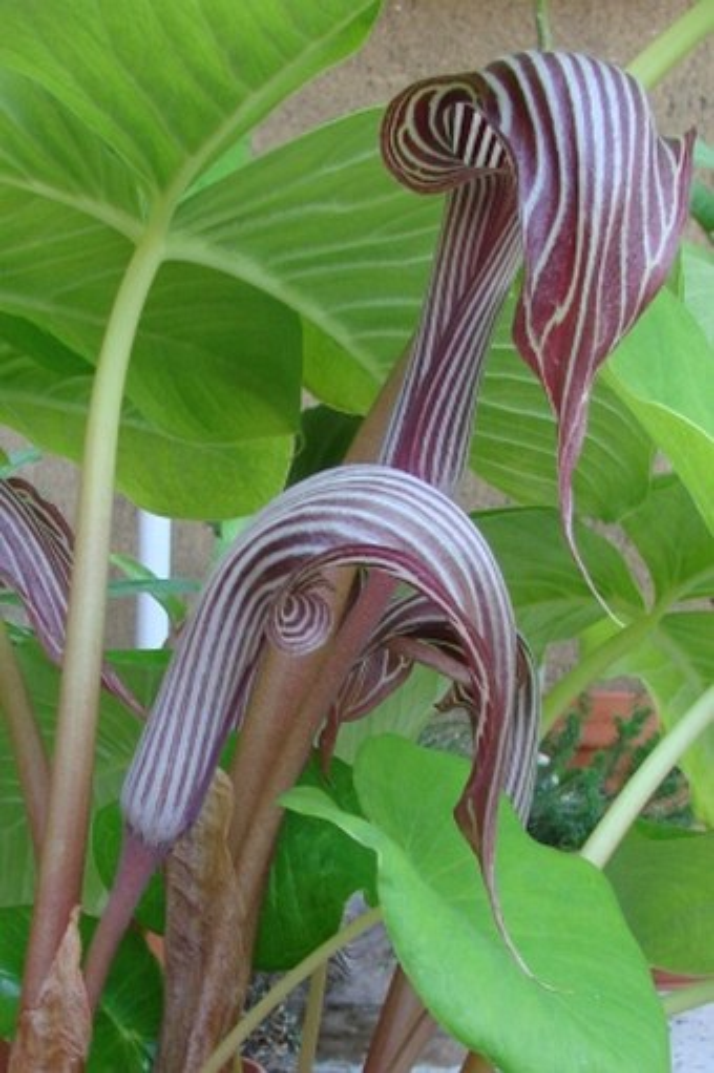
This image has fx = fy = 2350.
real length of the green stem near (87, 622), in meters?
About 0.189m.
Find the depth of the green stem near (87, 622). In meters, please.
Roughly 0.551m from the viewpoint.
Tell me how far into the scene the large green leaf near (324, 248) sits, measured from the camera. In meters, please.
0.650m, roughly.
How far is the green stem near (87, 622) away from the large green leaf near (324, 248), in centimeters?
It comes to 15.1cm.
